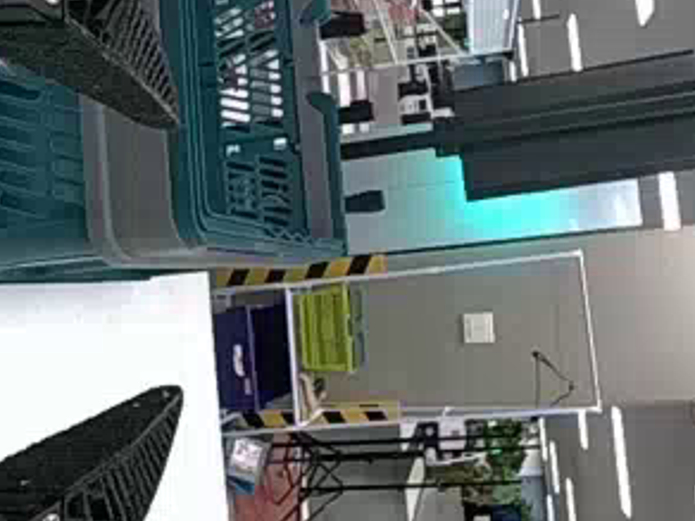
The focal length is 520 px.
For this image, determine the depth of the spot at pixel x=334, y=134. 0.55 m.
The spot at pixel x=543, y=115 — depth? 1.36 m.
What depth does the camera see the spot at pixel x=679, y=141 at? 1.36 m.
Estimate the true distance between the spot at pixel x=334, y=134 and the spot at pixel x=460, y=410. 1.77 m.
At what distance from the camera does the spot at pixel x=460, y=410 appear? 2.08 m.
